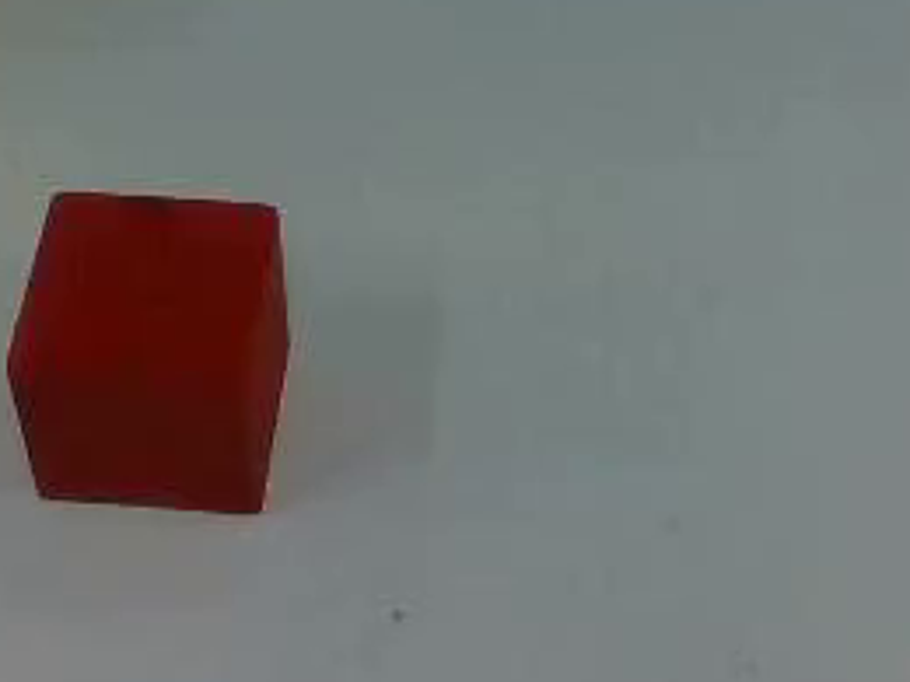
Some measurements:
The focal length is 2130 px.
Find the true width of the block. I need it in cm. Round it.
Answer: 6 cm
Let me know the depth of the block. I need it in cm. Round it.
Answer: 44 cm
